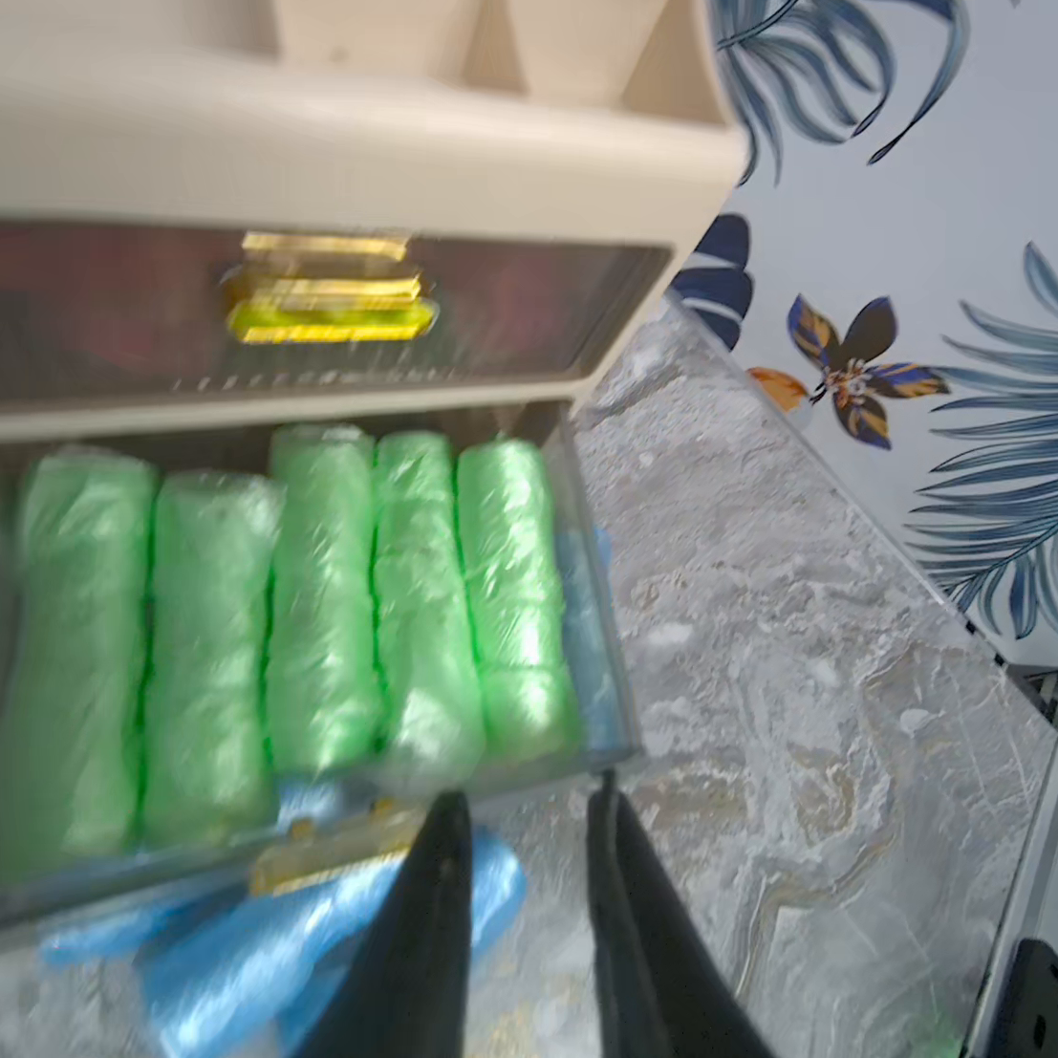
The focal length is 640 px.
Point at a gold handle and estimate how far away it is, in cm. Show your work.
Pixel: (327, 306)
Endpoints: (226, 288), (421, 288)
Size in the image = 421 - 226 = 195 px
Real size ≈ 4.6 cm
Distance from the camera = focal length * real size / size in the image = 640 * 4.6 / 195 = 15.1 cm
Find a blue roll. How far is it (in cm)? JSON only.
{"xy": [268, 956], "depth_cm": 22.8}
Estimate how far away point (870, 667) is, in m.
0.431
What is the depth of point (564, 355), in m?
0.218
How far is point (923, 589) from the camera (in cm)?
48.3
